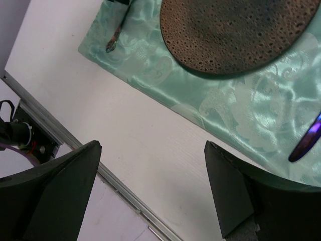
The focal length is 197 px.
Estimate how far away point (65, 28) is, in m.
0.521
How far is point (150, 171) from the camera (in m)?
0.375
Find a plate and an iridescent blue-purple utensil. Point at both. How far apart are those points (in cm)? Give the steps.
Plate: pixel (235, 30), depth ≈ 31.6 cm
Iridescent blue-purple utensil: pixel (306, 137), depth ≈ 26.8 cm
Offset across the image ≈ 18.7 cm
Depth offset = 31.6 - 26.8 = 4.8 cm
Distance = √(offset across the image² + depth offset²) = √(18.7² + 4.8²) = 19.3 cm
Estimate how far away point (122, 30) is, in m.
0.427
